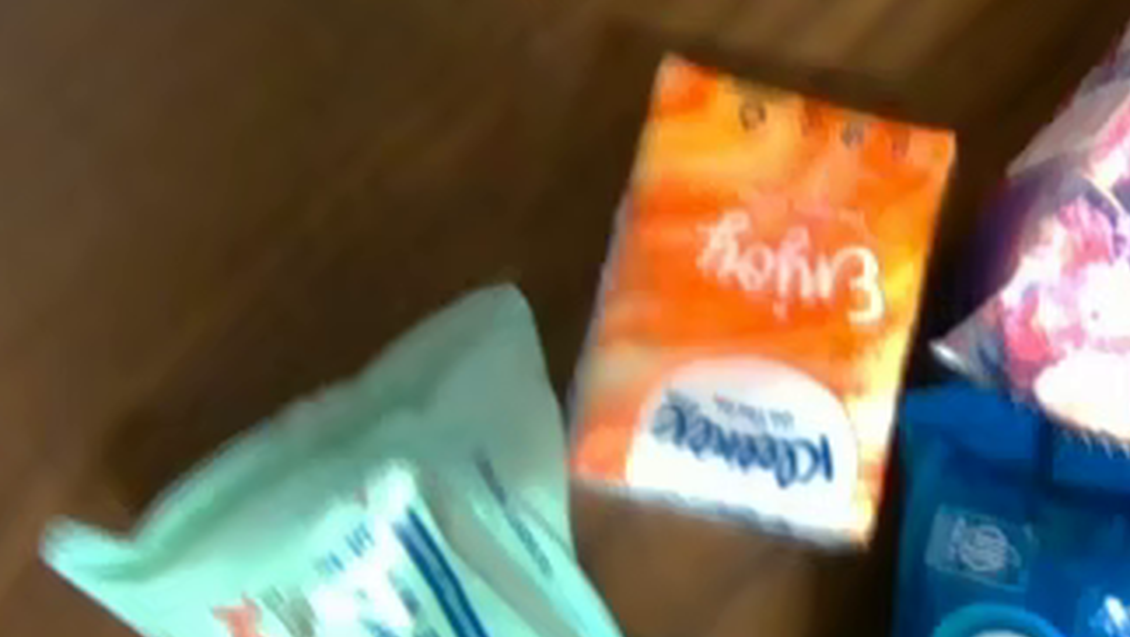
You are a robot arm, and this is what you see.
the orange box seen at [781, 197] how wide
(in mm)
51
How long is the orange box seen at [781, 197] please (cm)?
7.2
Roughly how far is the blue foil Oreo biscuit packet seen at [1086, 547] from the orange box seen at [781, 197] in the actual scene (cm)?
7.5
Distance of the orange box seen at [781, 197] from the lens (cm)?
19.0
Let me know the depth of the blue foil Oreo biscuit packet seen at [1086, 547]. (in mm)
179
